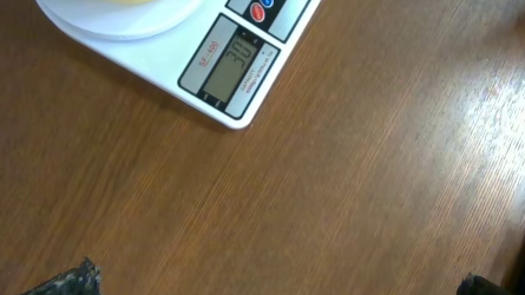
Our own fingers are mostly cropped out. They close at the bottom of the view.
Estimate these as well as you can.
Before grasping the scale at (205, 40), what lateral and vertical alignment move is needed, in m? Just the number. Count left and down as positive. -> (0.060, -0.023)
